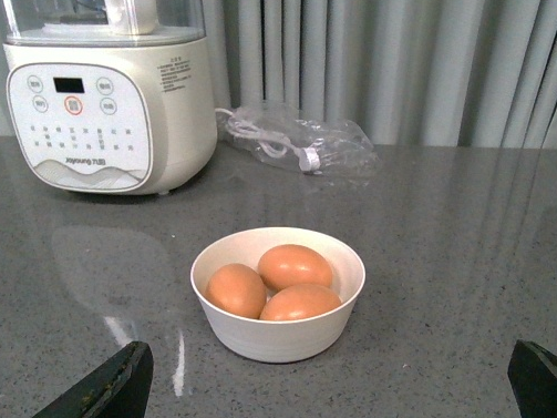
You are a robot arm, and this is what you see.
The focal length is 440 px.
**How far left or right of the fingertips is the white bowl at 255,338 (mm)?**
left 27

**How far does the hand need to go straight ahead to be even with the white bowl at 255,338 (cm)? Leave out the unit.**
13.0

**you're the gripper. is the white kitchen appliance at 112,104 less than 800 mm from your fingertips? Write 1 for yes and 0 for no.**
1

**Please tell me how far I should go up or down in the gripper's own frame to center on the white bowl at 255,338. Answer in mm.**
down 107

